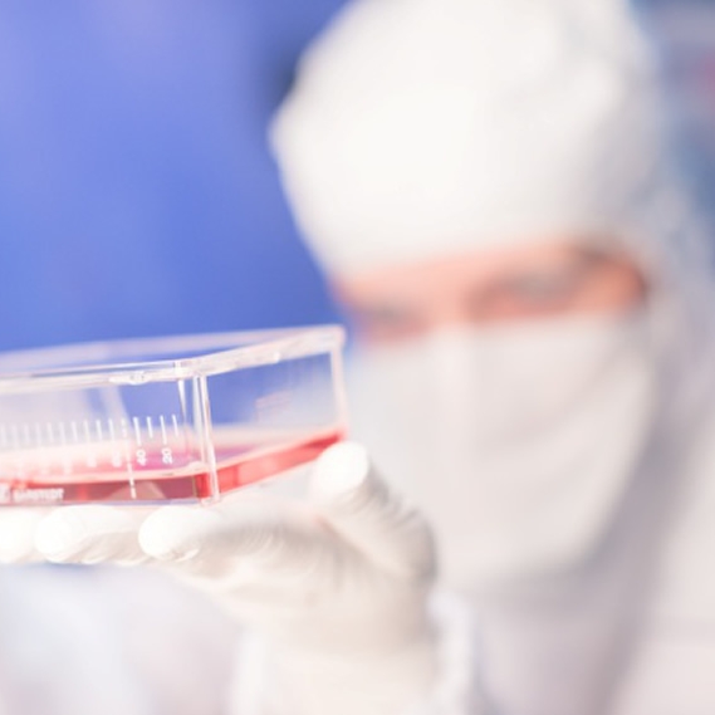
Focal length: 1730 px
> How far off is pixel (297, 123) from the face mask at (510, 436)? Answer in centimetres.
19.0cm
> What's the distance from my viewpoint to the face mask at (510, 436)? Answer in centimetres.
85.7cm
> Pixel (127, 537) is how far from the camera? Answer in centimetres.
60.7cm
